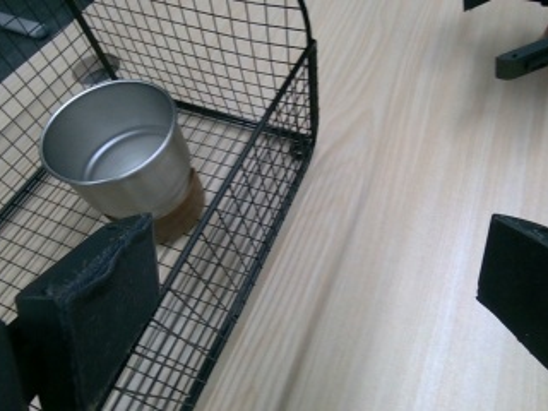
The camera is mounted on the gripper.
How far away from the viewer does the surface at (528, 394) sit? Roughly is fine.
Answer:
Approximately 0.21 metres
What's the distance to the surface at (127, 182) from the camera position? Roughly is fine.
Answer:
Approximately 0.20 metres
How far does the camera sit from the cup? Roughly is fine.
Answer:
Approximately 0.27 metres
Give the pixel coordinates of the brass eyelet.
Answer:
No brass eyelet in this image
